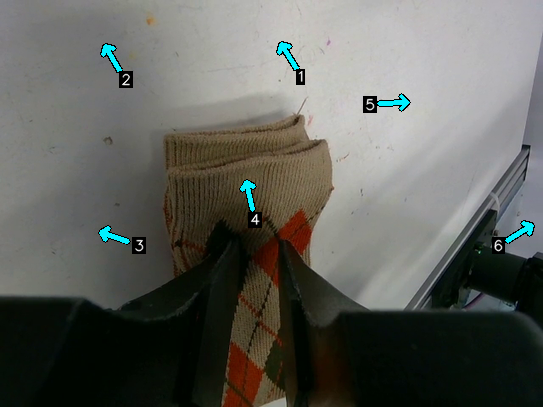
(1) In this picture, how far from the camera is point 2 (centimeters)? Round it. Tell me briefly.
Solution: Estimated at 10 centimeters.
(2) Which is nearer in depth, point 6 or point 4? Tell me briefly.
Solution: Point 4 is nearer the lens.
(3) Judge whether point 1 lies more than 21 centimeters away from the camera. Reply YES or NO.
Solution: NO
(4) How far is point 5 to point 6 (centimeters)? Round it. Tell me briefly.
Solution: I get 59 centimeters.
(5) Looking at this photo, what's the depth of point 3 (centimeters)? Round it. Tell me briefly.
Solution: 12 centimeters, roughly.
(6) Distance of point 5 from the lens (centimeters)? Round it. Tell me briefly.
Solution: Around 25 centimeters.
